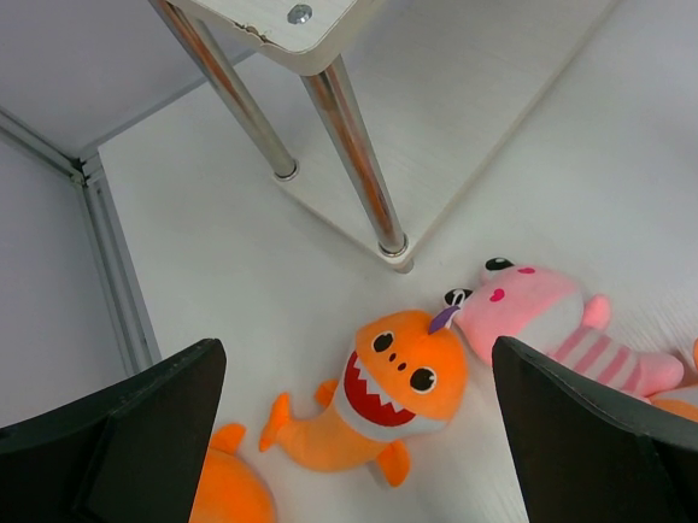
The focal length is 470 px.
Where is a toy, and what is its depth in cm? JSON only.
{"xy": [399, 388], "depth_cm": 40.9}
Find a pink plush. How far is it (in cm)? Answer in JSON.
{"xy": [531, 304], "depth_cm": 41.2}
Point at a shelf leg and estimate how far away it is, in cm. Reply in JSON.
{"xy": [187, 29], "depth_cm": 33.2}
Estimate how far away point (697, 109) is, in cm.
50.8
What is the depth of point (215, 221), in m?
0.617
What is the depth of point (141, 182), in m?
0.667
